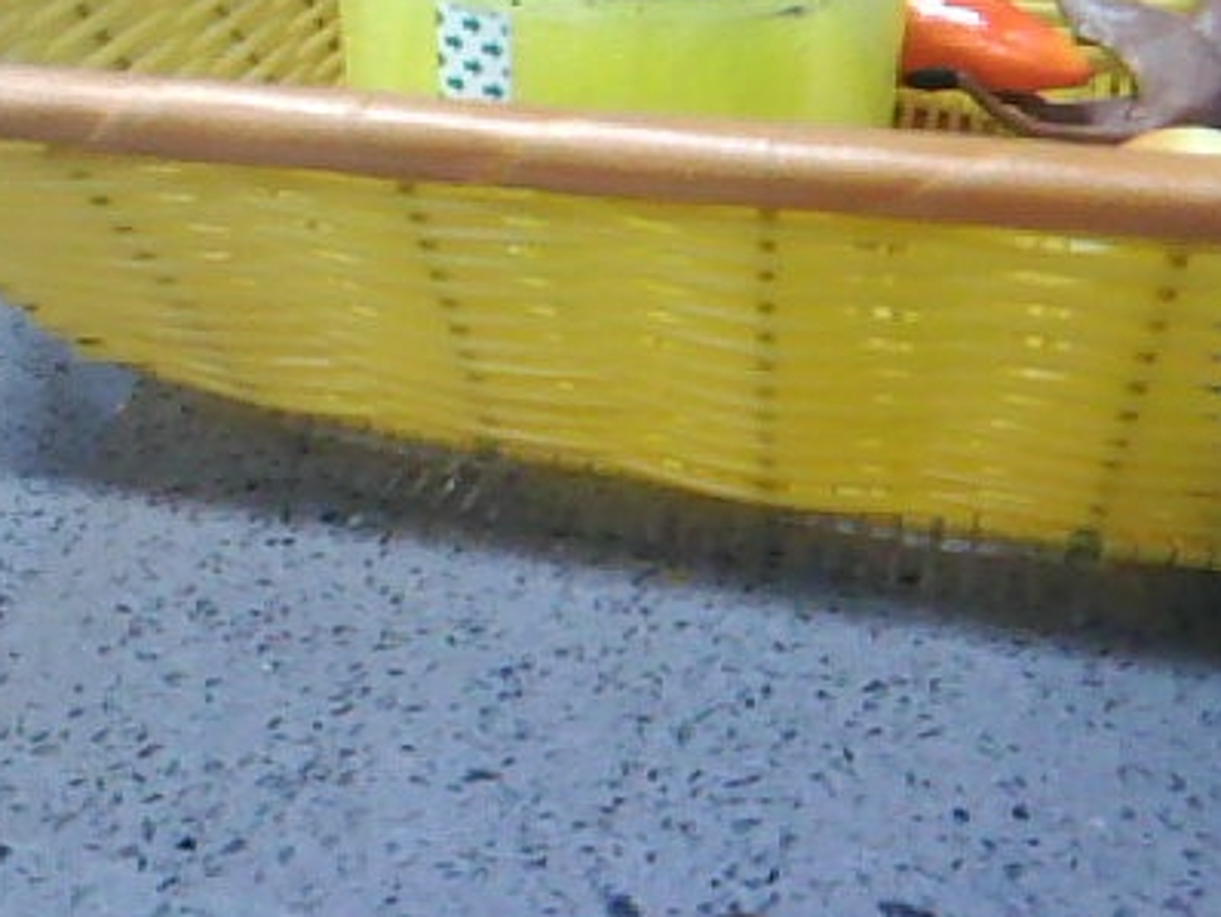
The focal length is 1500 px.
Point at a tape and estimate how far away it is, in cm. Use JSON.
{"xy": [651, 13], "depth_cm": 25.2}
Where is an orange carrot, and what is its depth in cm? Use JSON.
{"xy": [964, 29], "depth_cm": 33.9}
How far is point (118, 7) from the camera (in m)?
0.300
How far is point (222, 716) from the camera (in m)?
0.201
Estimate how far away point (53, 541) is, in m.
0.231
